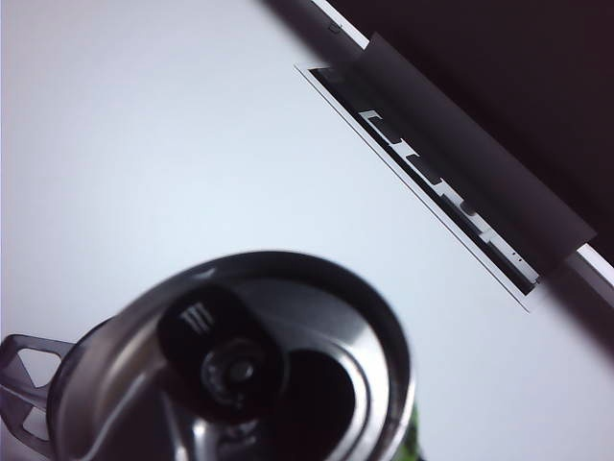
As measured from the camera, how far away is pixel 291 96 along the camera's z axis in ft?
1.663

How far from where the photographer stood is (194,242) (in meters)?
0.328

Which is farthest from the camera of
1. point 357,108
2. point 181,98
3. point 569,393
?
point 357,108

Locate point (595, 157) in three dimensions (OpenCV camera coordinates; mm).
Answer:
(292, -74, 452)

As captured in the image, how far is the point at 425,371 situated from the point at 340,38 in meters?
0.511

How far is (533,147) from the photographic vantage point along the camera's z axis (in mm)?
496

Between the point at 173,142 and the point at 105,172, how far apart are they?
0.226ft

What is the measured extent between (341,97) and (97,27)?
10.94 inches

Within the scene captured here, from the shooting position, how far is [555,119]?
1.539 ft

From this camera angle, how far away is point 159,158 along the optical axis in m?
0.369

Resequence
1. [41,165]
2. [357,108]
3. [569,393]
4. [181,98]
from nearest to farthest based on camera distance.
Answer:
[41,165], [569,393], [181,98], [357,108]

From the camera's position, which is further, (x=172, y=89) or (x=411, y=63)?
(x=411, y=63)

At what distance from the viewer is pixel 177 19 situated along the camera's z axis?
51.9cm

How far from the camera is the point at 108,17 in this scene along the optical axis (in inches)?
18.49

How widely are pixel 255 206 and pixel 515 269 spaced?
28.0 cm

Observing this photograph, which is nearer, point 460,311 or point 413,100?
point 460,311

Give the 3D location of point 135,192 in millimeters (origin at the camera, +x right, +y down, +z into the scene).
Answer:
(-136, -28, 337)

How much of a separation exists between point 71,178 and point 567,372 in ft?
1.452

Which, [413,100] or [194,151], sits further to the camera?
[413,100]

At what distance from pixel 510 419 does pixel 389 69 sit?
0.431 meters

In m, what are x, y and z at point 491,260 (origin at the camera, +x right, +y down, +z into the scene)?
(0.184, 0.032, 0.450)

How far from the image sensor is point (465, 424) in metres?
0.317

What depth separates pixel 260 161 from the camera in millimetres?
414
